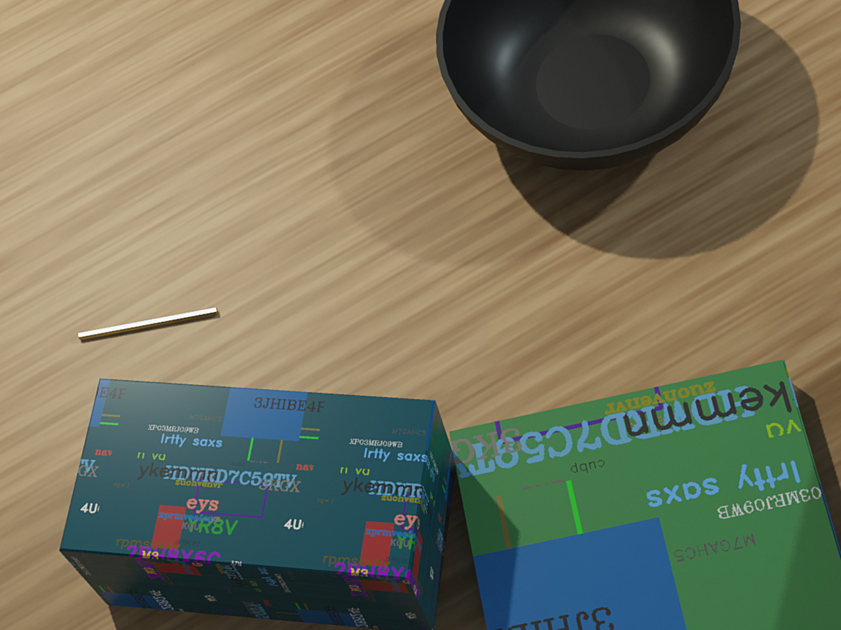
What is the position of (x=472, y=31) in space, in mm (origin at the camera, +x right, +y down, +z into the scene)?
(23, -129, 867)

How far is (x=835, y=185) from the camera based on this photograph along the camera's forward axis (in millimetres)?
829

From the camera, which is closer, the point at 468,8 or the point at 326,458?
the point at 326,458

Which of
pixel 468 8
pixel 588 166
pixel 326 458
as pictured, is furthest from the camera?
pixel 468 8

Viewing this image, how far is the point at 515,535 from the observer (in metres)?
0.758

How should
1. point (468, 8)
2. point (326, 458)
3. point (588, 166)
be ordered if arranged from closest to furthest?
point (326, 458) → point (588, 166) → point (468, 8)

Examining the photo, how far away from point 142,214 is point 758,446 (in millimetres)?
303

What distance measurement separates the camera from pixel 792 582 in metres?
0.732

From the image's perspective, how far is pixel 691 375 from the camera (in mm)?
797

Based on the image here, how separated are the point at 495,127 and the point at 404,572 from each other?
23.1cm

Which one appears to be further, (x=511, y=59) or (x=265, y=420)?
(x=511, y=59)

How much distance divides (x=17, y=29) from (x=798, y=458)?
0.439m

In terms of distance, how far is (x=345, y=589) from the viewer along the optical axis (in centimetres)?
72.5

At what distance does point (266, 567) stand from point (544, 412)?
13.8 cm

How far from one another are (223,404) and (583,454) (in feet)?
0.479

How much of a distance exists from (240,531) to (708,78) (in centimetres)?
29.5

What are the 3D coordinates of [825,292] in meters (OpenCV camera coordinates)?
(0.171, -0.009, 0.805)

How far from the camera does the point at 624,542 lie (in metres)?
0.749

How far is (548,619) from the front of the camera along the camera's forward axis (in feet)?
2.426

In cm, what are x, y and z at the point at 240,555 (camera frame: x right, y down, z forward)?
(-6.8, 9.1, 71.9)

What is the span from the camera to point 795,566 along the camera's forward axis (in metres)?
0.735

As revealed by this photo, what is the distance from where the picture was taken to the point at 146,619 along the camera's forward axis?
78.2 cm
